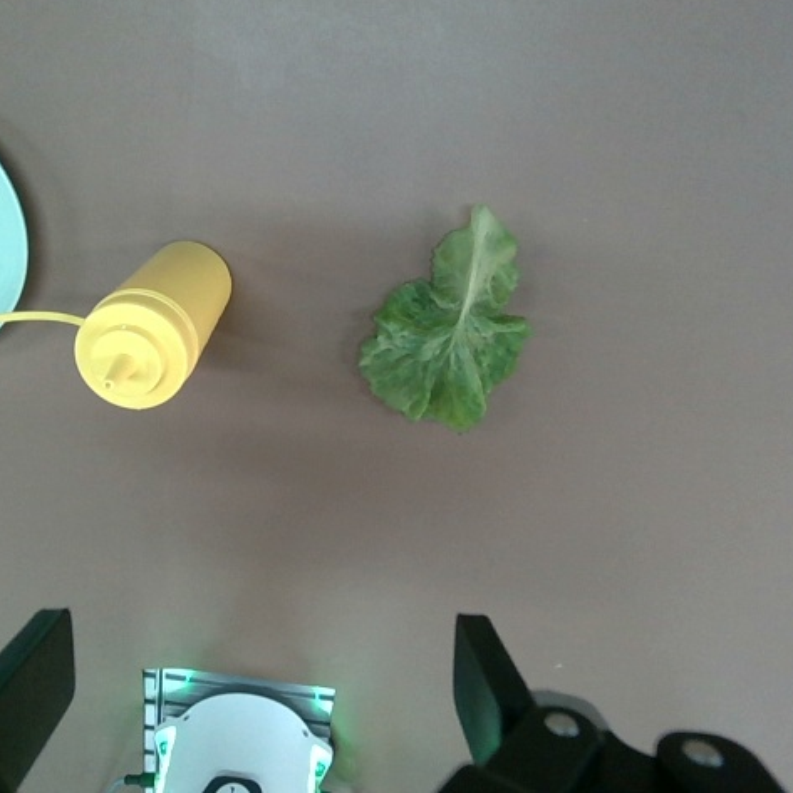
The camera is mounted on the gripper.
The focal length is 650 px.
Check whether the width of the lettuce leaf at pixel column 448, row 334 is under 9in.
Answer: yes
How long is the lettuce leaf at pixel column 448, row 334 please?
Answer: Somewhere around 6.1in.
